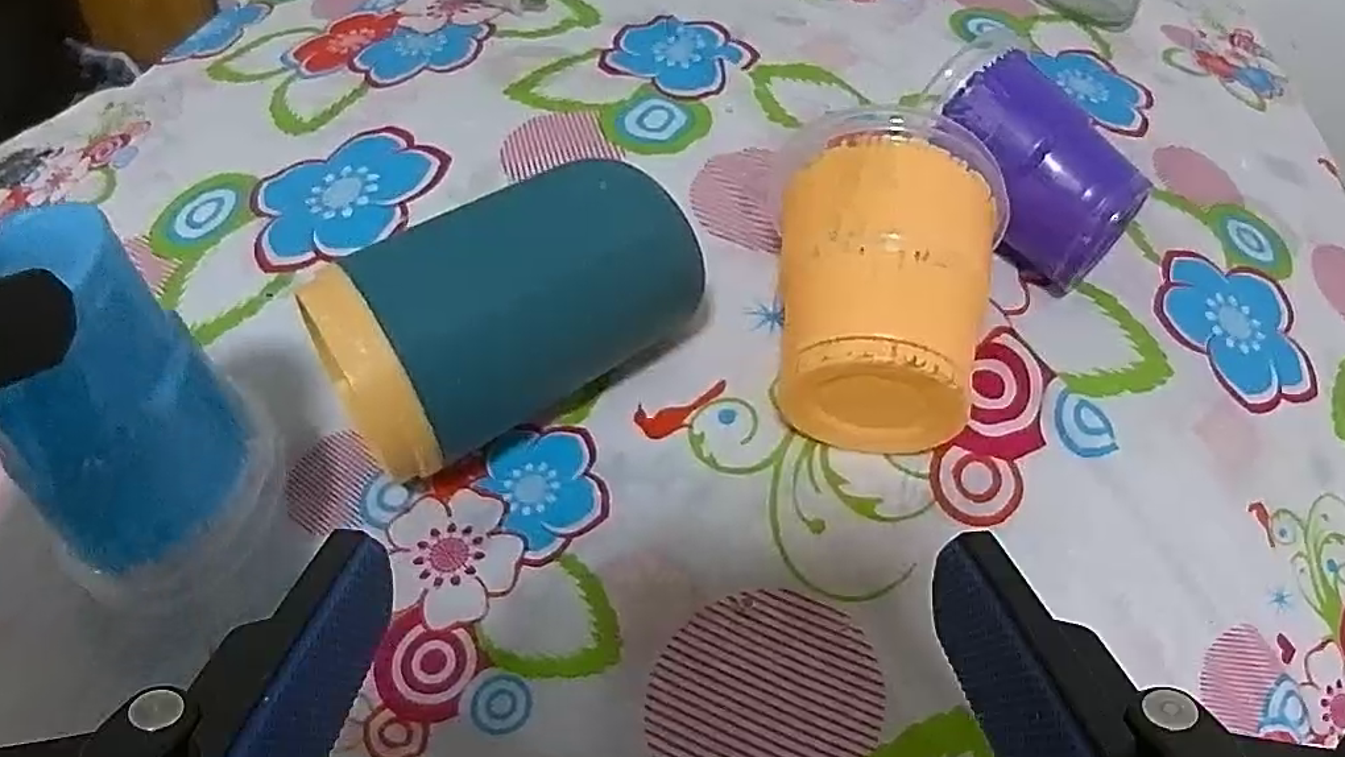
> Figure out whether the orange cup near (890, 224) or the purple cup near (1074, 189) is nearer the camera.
the orange cup
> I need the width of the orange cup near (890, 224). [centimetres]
6 centimetres
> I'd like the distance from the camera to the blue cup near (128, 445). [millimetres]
146 millimetres
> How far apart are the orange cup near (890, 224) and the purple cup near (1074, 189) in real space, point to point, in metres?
0.09 metres
